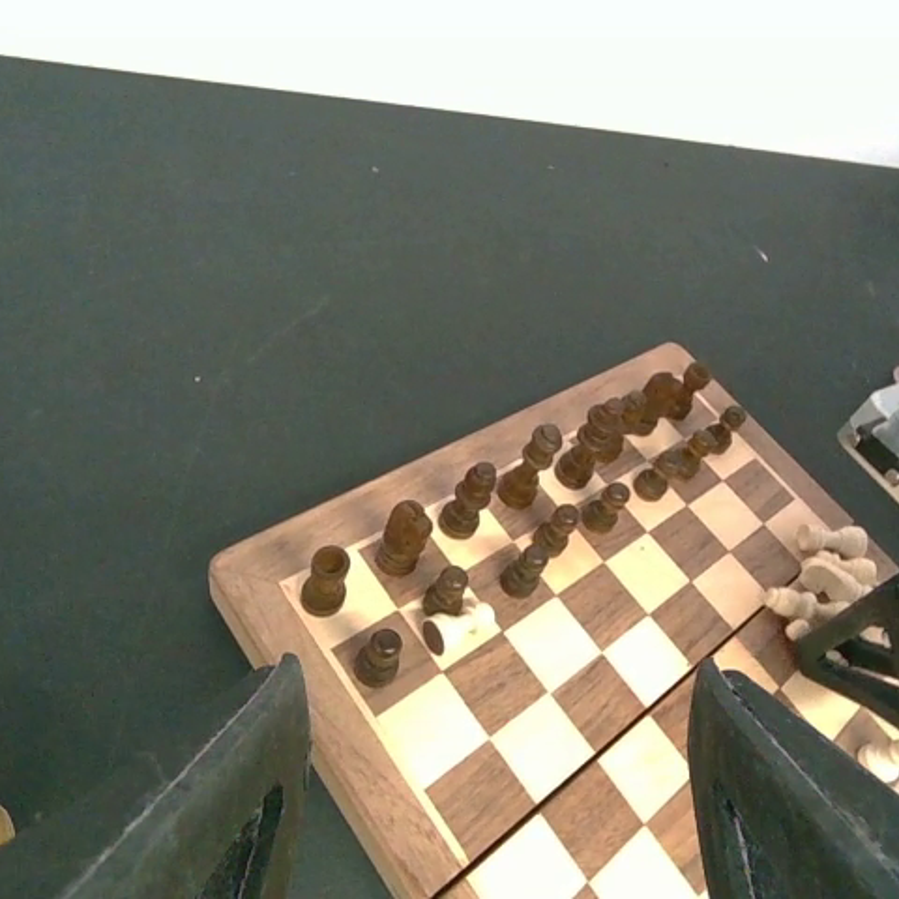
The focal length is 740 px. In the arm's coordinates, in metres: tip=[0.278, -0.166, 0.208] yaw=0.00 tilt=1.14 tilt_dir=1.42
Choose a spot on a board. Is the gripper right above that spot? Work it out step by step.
Board: at (439, 759)
Spot straight below the gripper: (318, 897)
Gap right in the picture ≈ 0.033 m
Gap up in the picture ≈ 0.042 m
Picture right, in the arm's axes = (cos(yaw), sin(yaw)) = (cos(0.00), sin(0.00)) = (1.000, 0.000)
Picture up, in the arm's axes = (-sin(yaw), cos(yaw)) = (0.000, 1.000)
Move = gap right × picture right + gap up × picture up = 0.033 × (1.000, 0.000) + 0.042 × (0.000, 1.000) = (0.033, 0.042) m
Goal = tip + move = (0.278, -0.166) + (0.033, 0.042) = (0.311, -0.124) m
Distance to move = √(0.033² + 0.042²) = 0.053 m
Lined up (within 0.02 m)? 0.053 ≥ 0.02, so no
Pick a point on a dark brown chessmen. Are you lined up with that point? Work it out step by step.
Dark brown chessmen: at (459, 515)
Spot straight below the gripper: (318, 897)
Gap right in the picture ≈ 0.032 m
Gap up in the picture ≈ 0.136 m
Picture right, in the arm's axes = (cos(yaw), sin(yaw)) = (cos(0.00), sin(0.00)) = (1.000, 0.000)
Picture up, in the arm's axes = (-sin(yaw), cos(yaw)) = (0.000, 1.000)
Move = gap right × picture right + gap up × picture up = 0.032 × (1.000, 0.000) + 0.136 × (0.000, 1.000) = (0.032, 0.136) m
Goal = tip + move = (0.278, -0.166) + (0.032, 0.136) = (0.310, -0.030) m
Distance to move = √(0.032² + 0.136²) = 0.140 m
Lined up (within 0.02 m)? 0.140 ≥ 0.02, so no
